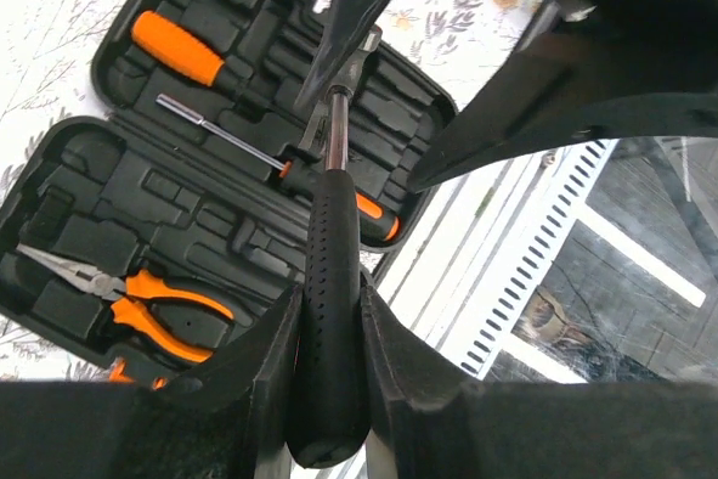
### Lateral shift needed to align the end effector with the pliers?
left 143 millimeters

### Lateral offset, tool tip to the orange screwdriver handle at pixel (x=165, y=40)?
left 116 millimeters

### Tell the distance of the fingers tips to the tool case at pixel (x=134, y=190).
approximately 228 millimeters

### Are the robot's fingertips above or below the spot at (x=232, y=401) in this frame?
above

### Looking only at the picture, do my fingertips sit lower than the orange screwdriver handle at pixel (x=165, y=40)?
yes

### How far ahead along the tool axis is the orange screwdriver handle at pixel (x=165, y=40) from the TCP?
approximately 226 millimeters

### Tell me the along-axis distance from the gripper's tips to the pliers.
approximately 95 millimeters

